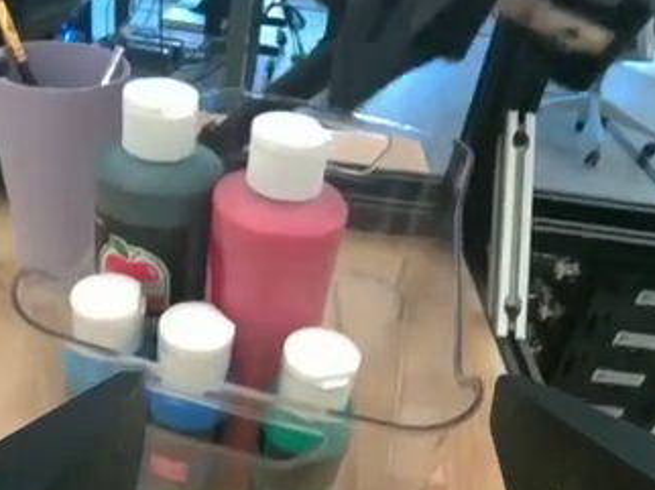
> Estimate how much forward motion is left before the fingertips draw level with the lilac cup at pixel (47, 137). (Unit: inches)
About 9.5 in
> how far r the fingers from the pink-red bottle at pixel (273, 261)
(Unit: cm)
About 12.2 cm
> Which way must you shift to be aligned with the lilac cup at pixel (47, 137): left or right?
Left
